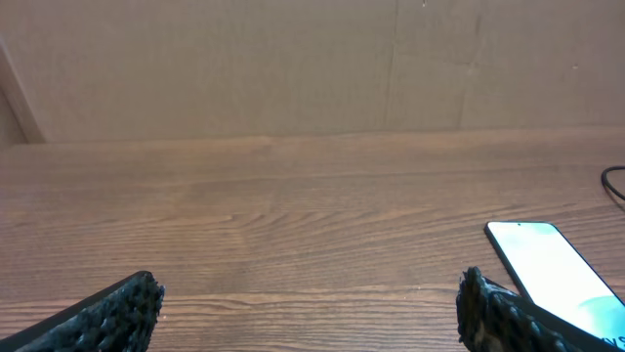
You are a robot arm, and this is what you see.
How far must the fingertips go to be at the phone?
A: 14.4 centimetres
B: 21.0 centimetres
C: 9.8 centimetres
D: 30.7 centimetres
D: 30.7 centimetres
